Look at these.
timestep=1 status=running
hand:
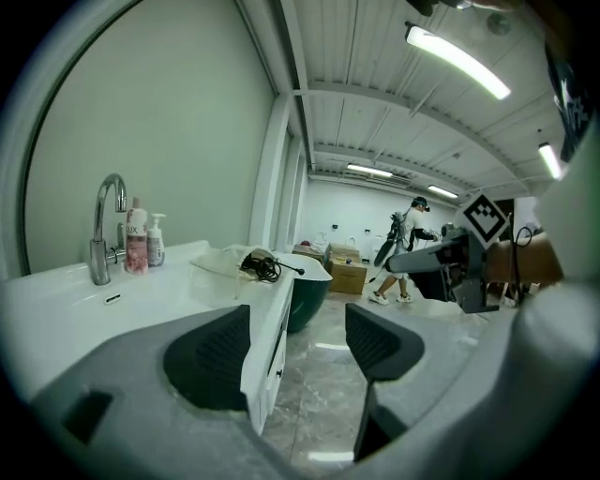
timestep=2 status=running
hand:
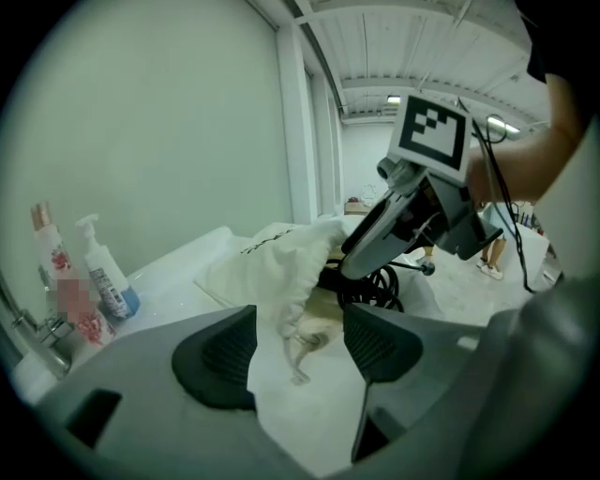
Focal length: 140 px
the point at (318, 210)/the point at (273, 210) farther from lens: The point at (318, 210).
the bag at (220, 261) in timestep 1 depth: 0.47 m.
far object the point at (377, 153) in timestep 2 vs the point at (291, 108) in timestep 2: The point at (377, 153) in timestep 2.
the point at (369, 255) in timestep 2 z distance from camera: 0.13 m.
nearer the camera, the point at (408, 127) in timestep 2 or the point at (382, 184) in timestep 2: The point at (408, 127) in timestep 2.
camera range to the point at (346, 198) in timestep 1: 4.14 m.
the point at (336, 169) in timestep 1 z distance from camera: 3.91 m.
